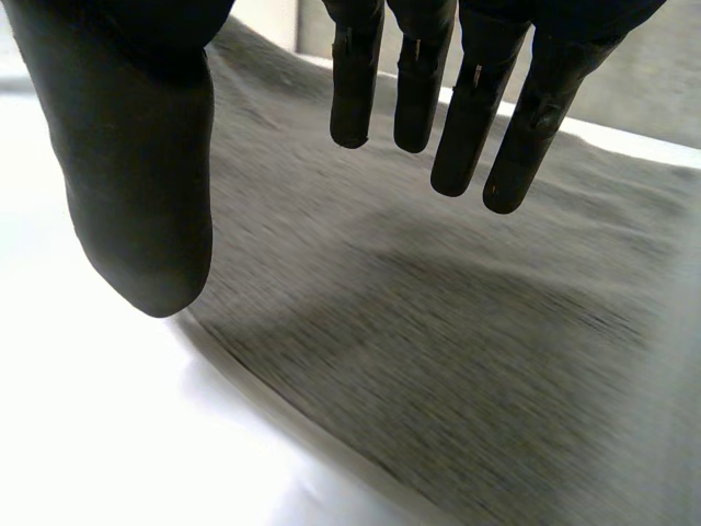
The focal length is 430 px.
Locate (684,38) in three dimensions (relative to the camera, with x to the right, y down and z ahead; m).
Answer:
(0.387, -0.253, 0.492)

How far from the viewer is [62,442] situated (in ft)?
0.49

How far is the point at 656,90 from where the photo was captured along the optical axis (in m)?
0.52

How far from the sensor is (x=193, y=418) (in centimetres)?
15.9

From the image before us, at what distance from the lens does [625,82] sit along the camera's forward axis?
21.35 inches

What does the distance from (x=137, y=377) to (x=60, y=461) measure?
36 mm

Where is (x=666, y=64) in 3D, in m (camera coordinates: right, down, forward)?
(0.381, -0.233, 0.509)

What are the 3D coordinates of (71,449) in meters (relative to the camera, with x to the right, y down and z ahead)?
(-0.096, 0.066, 0.149)

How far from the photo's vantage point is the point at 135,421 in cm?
15.7

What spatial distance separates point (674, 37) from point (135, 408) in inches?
25.61

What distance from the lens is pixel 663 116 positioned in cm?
52.6

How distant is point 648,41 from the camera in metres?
0.51

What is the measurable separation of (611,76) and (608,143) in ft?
0.38

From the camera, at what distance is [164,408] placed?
0.528 feet

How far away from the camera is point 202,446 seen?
15.1 cm
